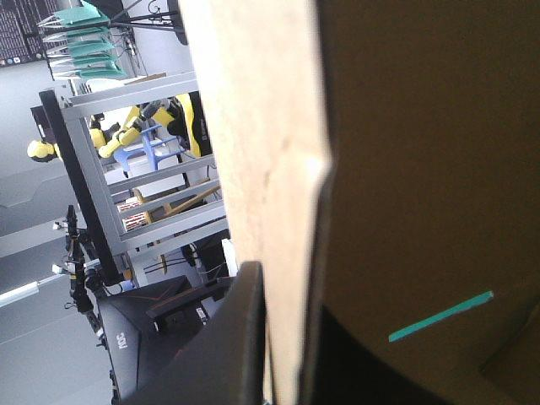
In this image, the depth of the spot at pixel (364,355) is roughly 0.072 m.
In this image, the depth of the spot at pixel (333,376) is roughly 0.065 m.
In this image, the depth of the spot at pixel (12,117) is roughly 2.646 m.
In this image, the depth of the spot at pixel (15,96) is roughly 2.650 m.
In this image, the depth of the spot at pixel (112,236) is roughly 1.143 m.
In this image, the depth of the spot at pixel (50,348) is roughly 2.512 m.
